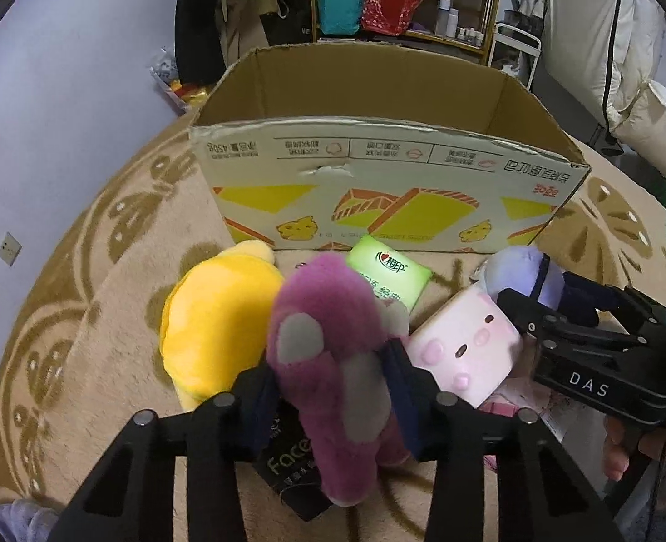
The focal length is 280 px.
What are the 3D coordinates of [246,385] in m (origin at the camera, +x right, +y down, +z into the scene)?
(-0.029, 0.038, 0.084)

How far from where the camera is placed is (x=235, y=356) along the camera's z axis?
0.12 meters

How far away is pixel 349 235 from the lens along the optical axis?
0.19 m

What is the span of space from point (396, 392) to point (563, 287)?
5.97 inches

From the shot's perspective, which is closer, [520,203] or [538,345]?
[538,345]

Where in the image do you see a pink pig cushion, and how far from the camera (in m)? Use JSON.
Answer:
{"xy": [466, 346], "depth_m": 0.121}

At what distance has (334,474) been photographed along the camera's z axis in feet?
0.31

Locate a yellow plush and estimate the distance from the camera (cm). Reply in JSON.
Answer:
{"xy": [215, 318], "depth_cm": 12.6}

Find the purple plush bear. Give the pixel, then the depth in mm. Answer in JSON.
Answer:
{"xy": [325, 341], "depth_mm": 97}

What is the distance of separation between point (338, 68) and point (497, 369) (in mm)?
254

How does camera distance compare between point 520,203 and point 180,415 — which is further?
point 520,203

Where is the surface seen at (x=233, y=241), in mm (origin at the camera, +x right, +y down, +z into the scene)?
(-74, -22, 198)

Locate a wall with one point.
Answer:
(66,91)

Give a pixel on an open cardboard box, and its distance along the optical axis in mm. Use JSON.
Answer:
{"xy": [384, 177], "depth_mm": 141}

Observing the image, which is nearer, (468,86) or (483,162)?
(483,162)

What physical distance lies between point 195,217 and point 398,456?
23.7 centimetres

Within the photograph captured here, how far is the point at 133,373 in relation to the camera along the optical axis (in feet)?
0.50

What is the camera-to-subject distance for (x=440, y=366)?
0.12m

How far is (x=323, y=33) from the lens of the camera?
0.81 m

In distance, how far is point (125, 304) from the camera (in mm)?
180

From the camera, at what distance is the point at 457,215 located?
0.17m

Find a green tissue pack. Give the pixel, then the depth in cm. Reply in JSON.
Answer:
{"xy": [388, 277], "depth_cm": 16.5}

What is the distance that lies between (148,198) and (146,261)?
0.10m
